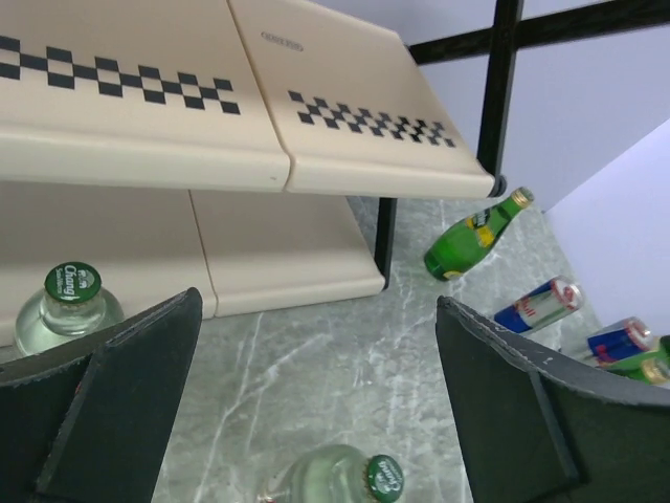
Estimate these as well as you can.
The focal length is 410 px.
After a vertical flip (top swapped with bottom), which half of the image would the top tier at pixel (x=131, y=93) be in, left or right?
Left.

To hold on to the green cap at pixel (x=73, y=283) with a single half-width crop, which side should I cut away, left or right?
Right.

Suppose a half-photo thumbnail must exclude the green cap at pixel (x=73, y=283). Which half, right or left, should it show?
Right.

